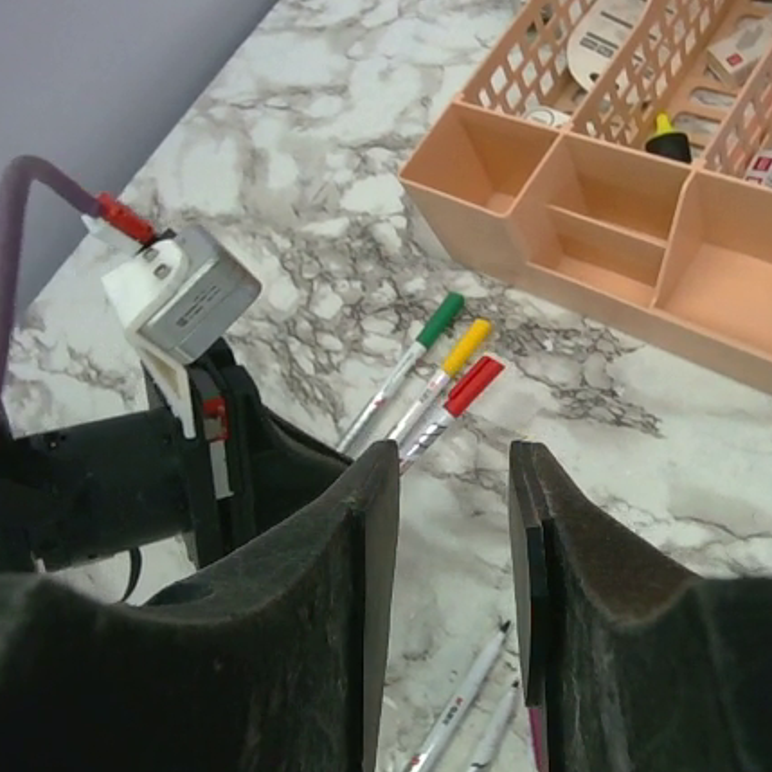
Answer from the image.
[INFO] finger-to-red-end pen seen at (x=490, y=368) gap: 272 mm.
